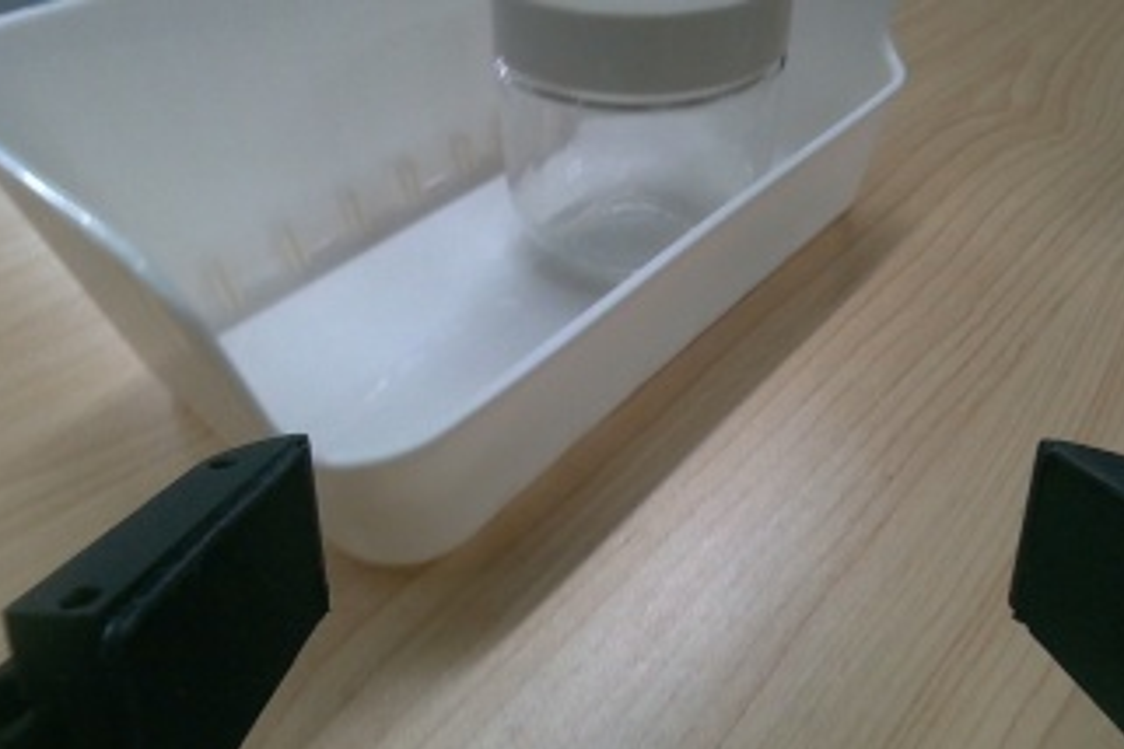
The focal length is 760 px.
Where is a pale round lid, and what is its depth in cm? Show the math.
Position in the image: (604, 47)
Opposite edges: (498, 49), (782, 49)
Size in pixels = 782 − 498 = 284 px
Physical size ≈ 7.0 cm
Distance = focal length × physical size ÷ size in pixels = 760 × 7.0 ÷ 284 = 18.7 cm
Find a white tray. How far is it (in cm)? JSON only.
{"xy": [239, 148], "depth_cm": 22.1}
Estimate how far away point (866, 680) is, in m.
0.159
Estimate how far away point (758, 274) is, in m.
0.228
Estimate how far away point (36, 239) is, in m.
0.284
